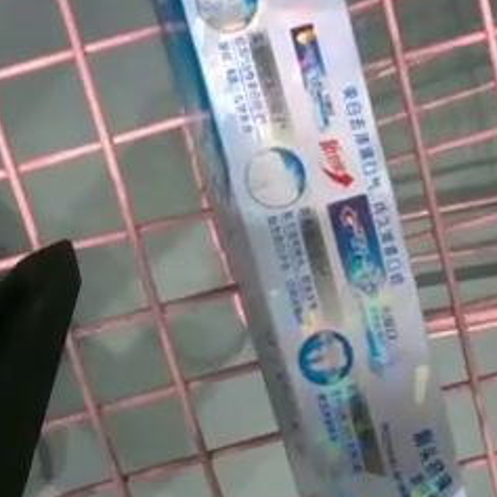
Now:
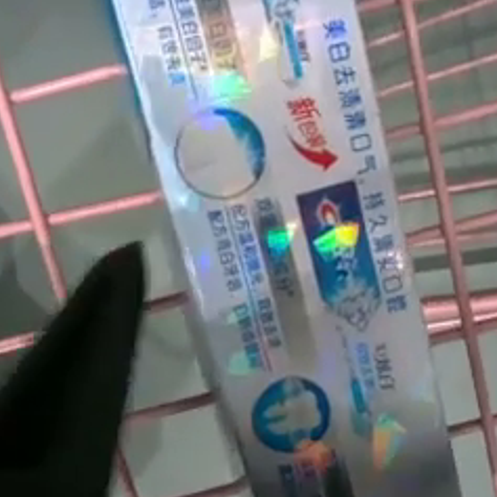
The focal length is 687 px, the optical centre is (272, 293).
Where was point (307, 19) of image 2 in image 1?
[331, 87]
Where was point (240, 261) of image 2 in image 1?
[289, 250]
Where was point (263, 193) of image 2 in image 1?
[304, 204]
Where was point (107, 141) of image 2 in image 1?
[134, 172]
